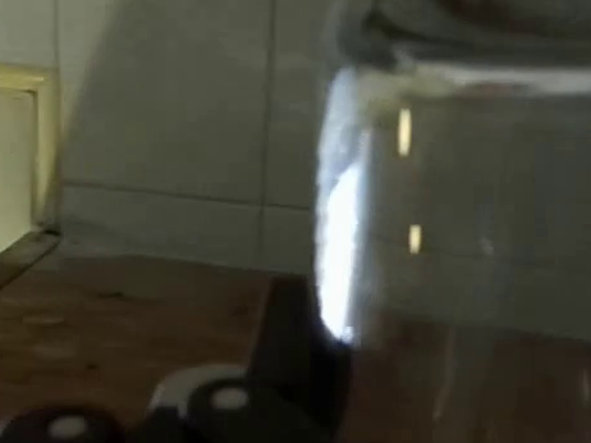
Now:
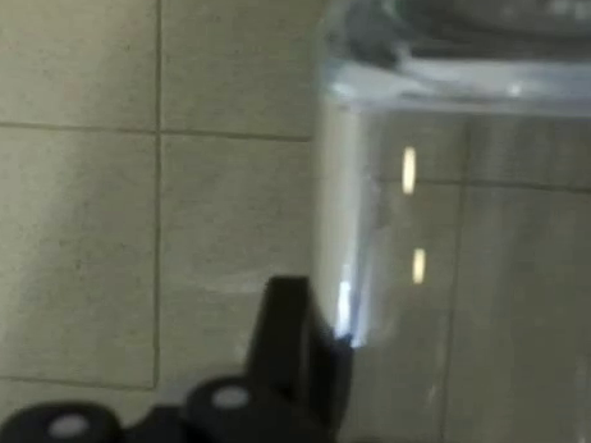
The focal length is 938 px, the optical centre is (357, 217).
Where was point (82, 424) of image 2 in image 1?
on the gripper
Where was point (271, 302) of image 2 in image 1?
on the gripper
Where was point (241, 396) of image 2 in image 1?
on the gripper
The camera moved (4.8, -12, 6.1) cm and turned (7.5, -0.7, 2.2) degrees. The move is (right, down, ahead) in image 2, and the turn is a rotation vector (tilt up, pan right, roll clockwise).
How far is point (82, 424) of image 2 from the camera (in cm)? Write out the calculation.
Same point in image 1: it moves with the camera, so can't triangulate
Estimated depth: about 11.0 cm
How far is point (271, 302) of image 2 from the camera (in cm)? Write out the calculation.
Same point in image 1: it moves with the camera, so can't triangulate
Estimated depth: about 14.8 cm
